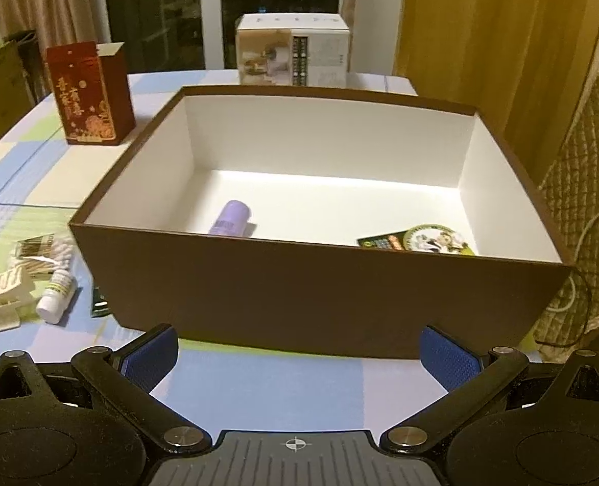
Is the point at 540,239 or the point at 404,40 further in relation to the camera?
the point at 404,40

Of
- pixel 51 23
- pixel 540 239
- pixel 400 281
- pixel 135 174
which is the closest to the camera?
pixel 400 281

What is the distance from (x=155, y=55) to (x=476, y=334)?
6.746 feet

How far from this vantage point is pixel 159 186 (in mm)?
368

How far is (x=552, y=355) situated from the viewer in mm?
629

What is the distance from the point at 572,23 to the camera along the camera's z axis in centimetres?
59.3

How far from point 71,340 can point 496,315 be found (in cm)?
34.6

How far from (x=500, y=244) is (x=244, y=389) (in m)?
0.259

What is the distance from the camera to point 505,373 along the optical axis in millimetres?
77

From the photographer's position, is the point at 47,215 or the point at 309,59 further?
the point at 309,59

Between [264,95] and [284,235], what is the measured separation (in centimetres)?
15.7

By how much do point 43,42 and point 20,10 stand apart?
13.79 inches

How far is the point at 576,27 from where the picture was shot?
1.963 feet

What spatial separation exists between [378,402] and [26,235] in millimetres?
431

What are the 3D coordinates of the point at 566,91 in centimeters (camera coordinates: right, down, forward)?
(65.6, -36.9, 71.5)

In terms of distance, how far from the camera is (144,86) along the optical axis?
0.693 metres

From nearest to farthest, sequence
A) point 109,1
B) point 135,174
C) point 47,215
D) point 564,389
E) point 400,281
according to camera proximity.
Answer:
1. point 564,389
2. point 400,281
3. point 135,174
4. point 47,215
5. point 109,1

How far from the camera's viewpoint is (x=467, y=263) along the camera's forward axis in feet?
0.692

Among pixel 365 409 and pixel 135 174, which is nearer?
pixel 365 409

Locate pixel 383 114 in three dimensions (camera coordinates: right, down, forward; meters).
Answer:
(0.093, -0.141, 0.400)

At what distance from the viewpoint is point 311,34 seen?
1.789ft

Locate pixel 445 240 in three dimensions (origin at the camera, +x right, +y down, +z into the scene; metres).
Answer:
(0.153, -0.002, 0.382)

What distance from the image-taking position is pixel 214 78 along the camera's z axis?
710 millimetres
